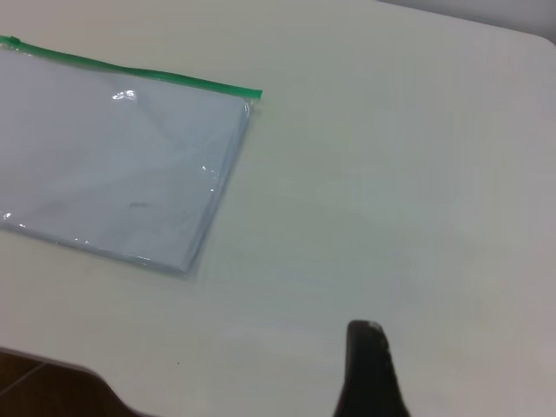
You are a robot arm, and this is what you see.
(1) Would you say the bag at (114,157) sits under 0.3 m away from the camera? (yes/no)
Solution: No
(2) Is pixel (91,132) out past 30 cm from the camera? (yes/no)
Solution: Yes
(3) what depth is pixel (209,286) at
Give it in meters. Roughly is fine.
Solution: 0.49 m
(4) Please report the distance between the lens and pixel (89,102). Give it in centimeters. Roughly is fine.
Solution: 60 cm
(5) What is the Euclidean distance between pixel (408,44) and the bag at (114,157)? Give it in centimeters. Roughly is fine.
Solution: 40 cm
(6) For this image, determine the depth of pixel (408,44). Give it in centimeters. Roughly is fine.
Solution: 69 cm
